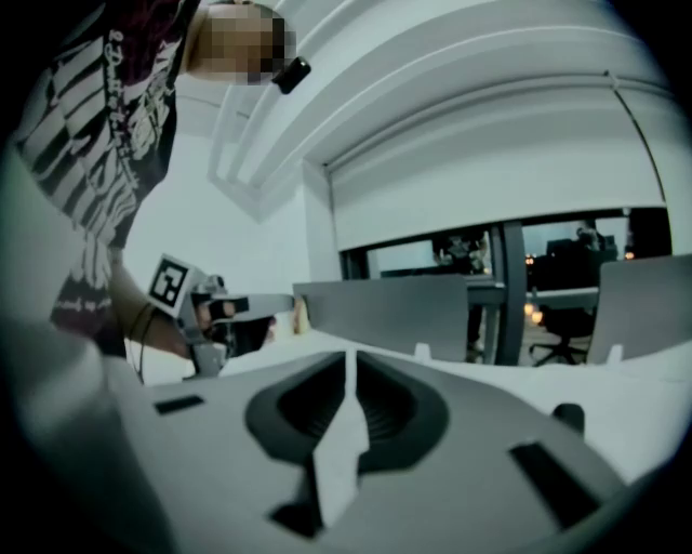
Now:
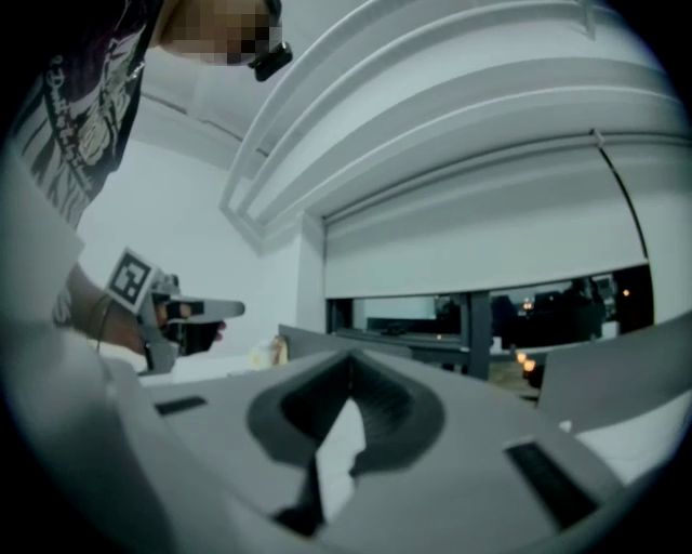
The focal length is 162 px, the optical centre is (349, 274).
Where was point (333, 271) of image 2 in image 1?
[343, 220]
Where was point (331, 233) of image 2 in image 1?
[335, 179]
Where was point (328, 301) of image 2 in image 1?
[341, 253]
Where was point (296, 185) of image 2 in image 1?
[290, 133]
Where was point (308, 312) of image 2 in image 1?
[322, 266]
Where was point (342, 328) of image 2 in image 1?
[359, 279]
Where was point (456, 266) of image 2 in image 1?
[485, 195]
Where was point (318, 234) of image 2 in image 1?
[321, 182]
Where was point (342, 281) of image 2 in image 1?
[354, 230]
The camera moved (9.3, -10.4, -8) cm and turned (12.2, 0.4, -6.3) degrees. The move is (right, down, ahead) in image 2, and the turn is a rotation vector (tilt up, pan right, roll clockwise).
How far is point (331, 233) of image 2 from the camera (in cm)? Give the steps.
In image 1: (335, 179)
Lens distortion: too large to triangulate
Depth by eye: about 119.6 cm
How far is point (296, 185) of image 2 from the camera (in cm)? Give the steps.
In image 1: (290, 133)
Lens distortion: too large to triangulate
Depth by eye: about 112.1 cm
